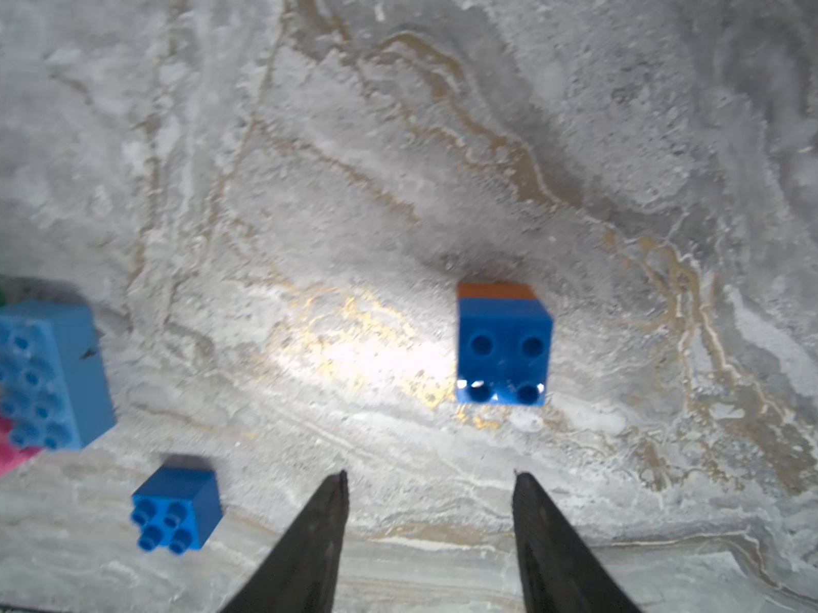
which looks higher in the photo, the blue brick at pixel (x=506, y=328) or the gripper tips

The blue brick at pixel (x=506, y=328)

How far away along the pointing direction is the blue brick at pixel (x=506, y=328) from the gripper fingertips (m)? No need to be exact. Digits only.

0.03

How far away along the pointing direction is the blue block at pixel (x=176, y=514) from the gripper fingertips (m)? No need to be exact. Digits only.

0.05

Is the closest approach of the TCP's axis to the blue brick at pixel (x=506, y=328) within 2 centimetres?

No

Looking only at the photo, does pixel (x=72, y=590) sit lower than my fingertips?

Yes

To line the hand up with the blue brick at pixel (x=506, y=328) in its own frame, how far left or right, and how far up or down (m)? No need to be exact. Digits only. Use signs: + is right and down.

0.02, -0.03

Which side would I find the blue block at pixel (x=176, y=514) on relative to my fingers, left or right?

left

